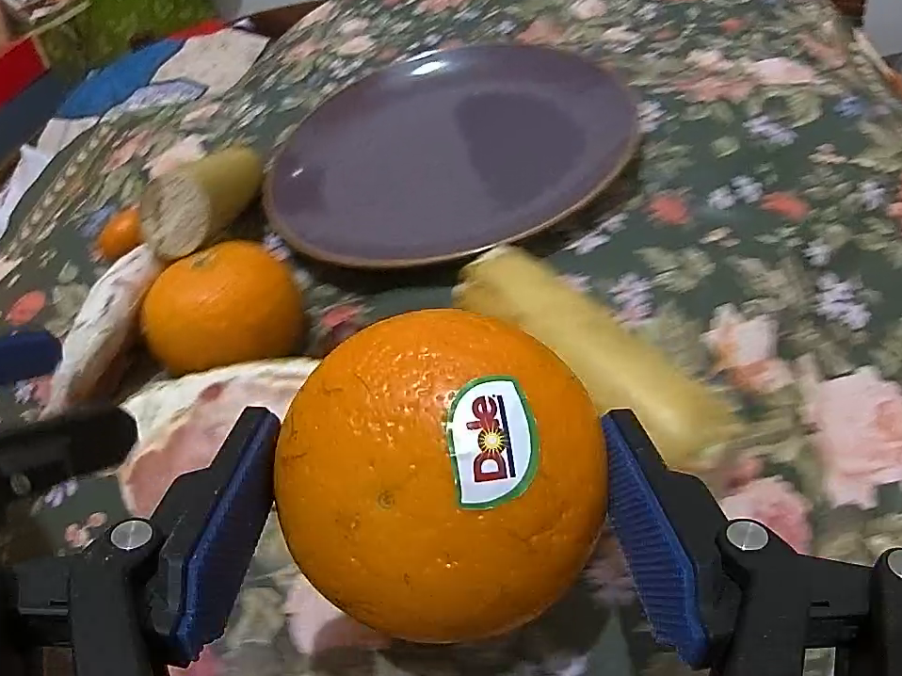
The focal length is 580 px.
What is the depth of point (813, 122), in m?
0.274
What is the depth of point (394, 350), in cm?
10.6
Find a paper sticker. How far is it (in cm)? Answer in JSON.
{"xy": [495, 442], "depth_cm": 9.3}
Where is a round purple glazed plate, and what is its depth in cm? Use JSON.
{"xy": [452, 148], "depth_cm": 30.8}
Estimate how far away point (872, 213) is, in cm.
22.7
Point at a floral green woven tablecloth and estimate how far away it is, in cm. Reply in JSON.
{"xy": [876, 313], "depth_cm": 19.0}
